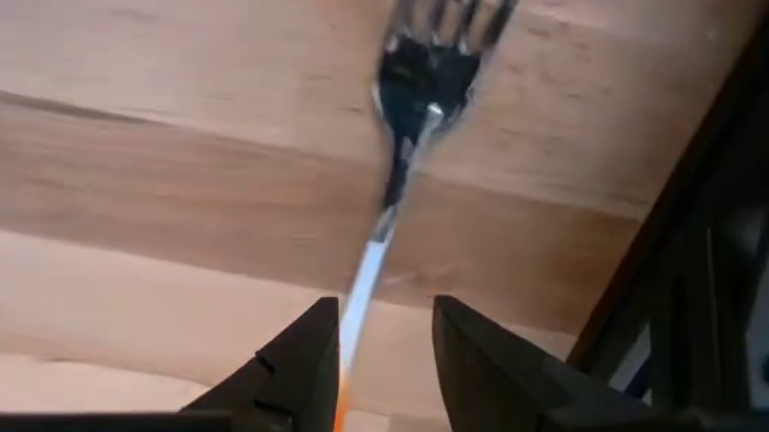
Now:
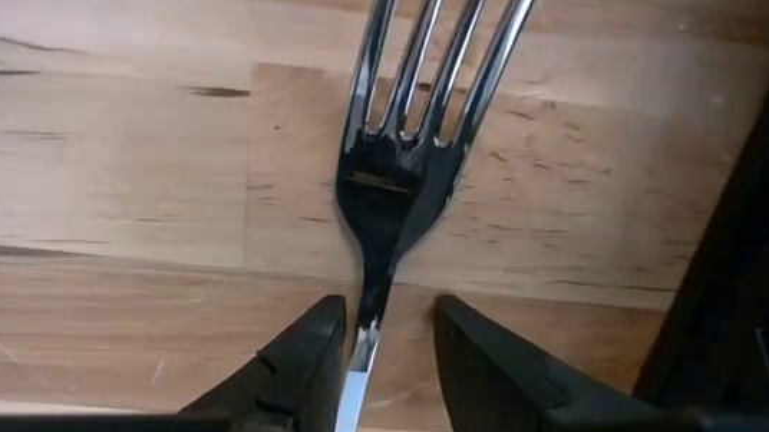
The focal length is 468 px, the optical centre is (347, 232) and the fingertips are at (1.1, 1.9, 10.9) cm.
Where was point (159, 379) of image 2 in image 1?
[216, 238]
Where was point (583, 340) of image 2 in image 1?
[567, 240]
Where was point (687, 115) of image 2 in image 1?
[681, 45]
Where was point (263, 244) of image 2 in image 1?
[311, 128]
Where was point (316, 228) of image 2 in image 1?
[356, 118]
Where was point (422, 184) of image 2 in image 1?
[447, 86]
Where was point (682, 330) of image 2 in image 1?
[651, 238]
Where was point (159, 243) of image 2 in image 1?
[227, 119]
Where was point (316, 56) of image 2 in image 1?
out of view
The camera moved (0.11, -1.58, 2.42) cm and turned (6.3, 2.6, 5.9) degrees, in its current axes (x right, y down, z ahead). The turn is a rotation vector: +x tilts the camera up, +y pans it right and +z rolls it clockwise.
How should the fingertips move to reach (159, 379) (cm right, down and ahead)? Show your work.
In image 1: (216, 238)
Lens distortion: small
Corrected for the turn = (216, 238) rotated by (-6.3, -2.6, -5.9) degrees = (196, 305)
Disparity in y = 305 - 379 = -74 px
Pixels from centre = 305 - 232 = 73 px
Depth = (focal length * move down - pixels from centre * move ahead) / disparity = (468 * (-1.58) - 73 * 2.42) / (-74) = (-739.44 - 176.66) / (-74) = -916.1 / (-74) = 12.4 cm
Right of the camera = (x - centre x) * depth / focal length = (159 - 347) * 12.4 / 468 = -5.0 cm
Down from the camera = (y - centre y) * depth / focal length = (379 - 232) * 12.4 / 468 = 3.9 cm
Offset = (right, down, depth) - fingertips = (-5.0, 3.9, 12.4) - (1.1, 1.9, 10.9) = (-6.1, 2.0, 1.5) cm
Between the fingers? no
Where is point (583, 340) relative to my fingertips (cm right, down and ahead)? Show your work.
In image 1: (567, 240)
Lens distortion: small
Corrected for the turn = (567, 240) rotated by (-6.3, -2.6, -5.9) degrees = (545, 270)
Disparity in y = 270 - 340 = -70 px
Pixels from centre = 270 - 232 = 38 px
Depth = (focal length * move down - pixels from centre * move ahead) / disparity = (468 * (-1.58) - 38 * 2.42) / (-70) = (-739.44 - 91.96) / (-70) = -831.4 / (-70) = 11.9 cm
Right of the camera = (x - centre x) * depth / focal length = (583 - 347) * 11.9 / 468 = 6.0 cm
Down from the camera = (y - centre y) * depth / focal length = (340 - 232) * 11.9 / 468 = 2.7 cm
Offset = (right, down, depth) - fingertips = (6.0, 2.7, 11.9) - (1.1, 1.9, 10.9) = (4.9, 0.8, 1.0) cm
Between the fingers? maybe
